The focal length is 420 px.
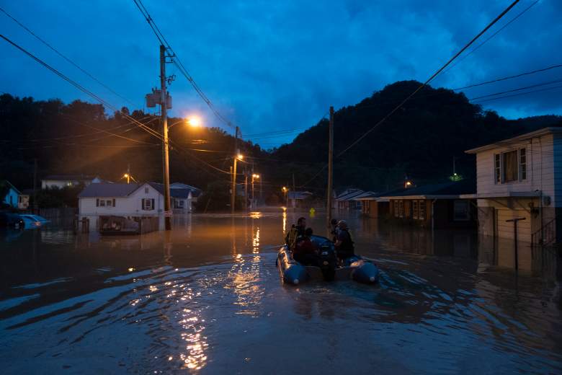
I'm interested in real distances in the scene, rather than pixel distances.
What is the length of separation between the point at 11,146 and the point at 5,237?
182 ft

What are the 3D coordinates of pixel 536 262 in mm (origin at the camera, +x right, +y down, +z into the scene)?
(8337, 2458, 13867)

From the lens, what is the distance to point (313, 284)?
10.2 meters

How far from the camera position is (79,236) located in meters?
24.4

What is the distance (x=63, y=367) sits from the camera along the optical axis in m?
5.32

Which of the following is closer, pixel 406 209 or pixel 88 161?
pixel 406 209

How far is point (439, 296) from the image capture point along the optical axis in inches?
367

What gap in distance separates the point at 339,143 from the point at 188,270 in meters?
63.8

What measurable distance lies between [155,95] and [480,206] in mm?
19995

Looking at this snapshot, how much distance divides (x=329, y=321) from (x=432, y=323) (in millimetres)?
1738

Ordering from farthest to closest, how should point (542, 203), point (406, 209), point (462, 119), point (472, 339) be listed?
point (462, 119)
point (406, 209)
point (542, 203)
point (472, 339)

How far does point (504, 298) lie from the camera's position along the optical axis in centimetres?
898

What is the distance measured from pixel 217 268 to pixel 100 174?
234 feet

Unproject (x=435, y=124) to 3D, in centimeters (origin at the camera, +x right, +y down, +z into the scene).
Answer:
(2290, -934, 6294)

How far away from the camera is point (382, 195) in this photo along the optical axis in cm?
4156

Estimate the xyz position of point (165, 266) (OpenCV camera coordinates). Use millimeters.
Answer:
(-3696, 2522, 13578)

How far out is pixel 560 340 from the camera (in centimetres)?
623

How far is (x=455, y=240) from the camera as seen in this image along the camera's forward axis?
21484 mm

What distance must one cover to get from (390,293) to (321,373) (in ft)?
15.4

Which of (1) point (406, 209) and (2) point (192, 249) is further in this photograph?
(1) point (406, 209)

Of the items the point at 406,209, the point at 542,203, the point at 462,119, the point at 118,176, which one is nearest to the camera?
the point at 542,203

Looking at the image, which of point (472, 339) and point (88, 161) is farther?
point (88, 161)

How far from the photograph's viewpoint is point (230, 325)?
7.07m
